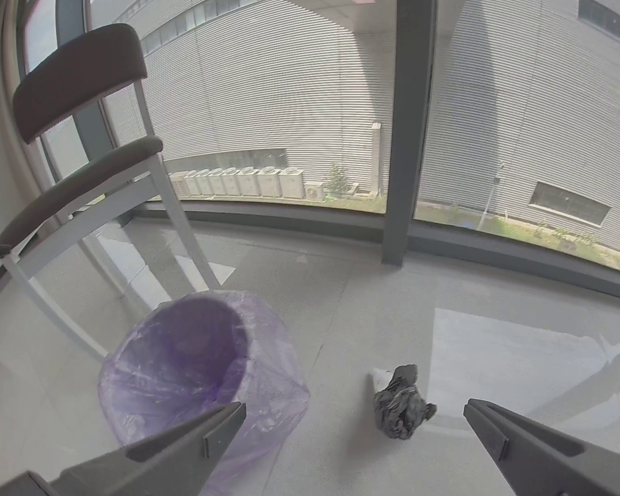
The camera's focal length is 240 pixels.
How far into the scene is the spot at column 312, row 236, counting from the camera?
=> ~32.3 inches
Tell me the distance between the camera and the spot at column 421, row 446.
=> ~11.3 inches
Using depth, how far is the spot at column 481, row 332 from the spot at column 398, row 156?
=> ~17.6 inches
between the spot at column 398, row 156 and the spot at column 429, row 161 which is further from camera
=> the spot at column 429, row 161
At what distance from the camera does the spot at column 481, row 332 appear?
=> ~17.0 inches
Checking: how far is the spot at column 543, row 176 from my camera right now?
=> ~17.2 inches
i need the depth for the spot at column 413, row 294
=> ~21.8 inches
